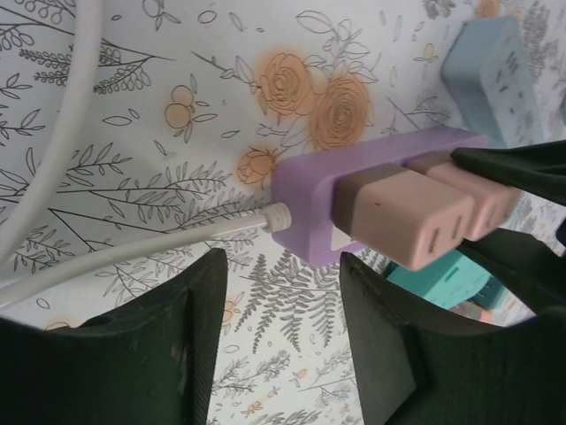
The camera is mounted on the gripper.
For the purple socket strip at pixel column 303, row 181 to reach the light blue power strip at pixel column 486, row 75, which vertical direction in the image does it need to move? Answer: up
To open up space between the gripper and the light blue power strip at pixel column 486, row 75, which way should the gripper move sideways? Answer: left
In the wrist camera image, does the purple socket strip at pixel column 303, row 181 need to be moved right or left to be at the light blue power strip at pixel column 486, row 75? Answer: right
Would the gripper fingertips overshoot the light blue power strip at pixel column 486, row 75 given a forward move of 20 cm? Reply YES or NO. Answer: YES
